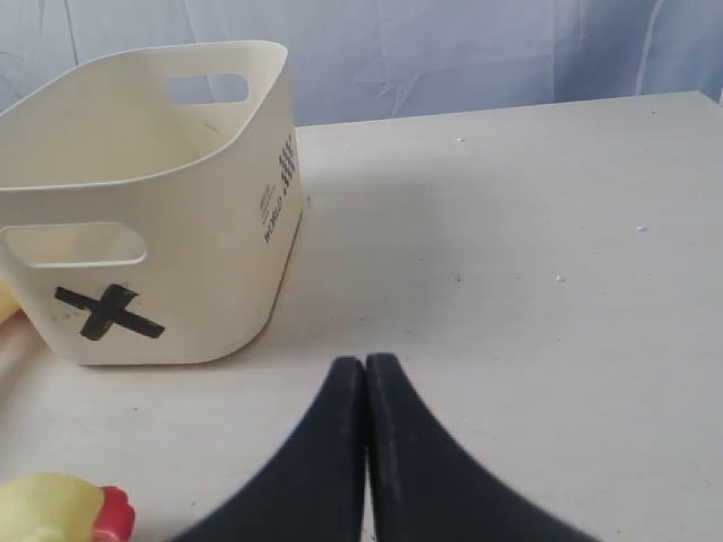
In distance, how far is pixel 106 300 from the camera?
32.3 cm

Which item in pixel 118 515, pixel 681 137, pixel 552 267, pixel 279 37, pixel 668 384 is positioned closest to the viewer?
pixel 118 515

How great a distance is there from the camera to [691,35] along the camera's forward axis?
0.69 metres

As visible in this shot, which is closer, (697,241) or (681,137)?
(697,241)

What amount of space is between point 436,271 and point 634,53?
0.48 metres

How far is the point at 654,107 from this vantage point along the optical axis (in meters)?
0.64

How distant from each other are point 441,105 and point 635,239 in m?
0.38

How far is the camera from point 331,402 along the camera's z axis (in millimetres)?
96

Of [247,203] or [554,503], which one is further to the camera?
[247,203]

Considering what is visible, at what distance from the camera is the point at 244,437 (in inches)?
12.46

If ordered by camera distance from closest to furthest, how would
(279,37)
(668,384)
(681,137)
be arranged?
(668,384) → (681,137) → (279,37)

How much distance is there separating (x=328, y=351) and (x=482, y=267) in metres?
0.14

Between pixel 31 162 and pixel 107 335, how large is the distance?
0.419ft

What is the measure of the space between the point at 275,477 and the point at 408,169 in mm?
510

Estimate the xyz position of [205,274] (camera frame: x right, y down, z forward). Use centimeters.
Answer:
(-8.7, 1.5, 31.5)

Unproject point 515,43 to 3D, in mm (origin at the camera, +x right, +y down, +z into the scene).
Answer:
(194, -256, 698)

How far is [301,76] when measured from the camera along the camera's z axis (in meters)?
0.73

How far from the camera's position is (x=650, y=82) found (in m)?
0.73

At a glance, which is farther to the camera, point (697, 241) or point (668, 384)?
point (697, 241)

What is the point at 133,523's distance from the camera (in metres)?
0.27

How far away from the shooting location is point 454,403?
0.32 metres

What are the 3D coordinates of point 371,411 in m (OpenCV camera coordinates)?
(0.002, 0.028, 0.095)

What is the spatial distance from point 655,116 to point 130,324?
573 millimetres
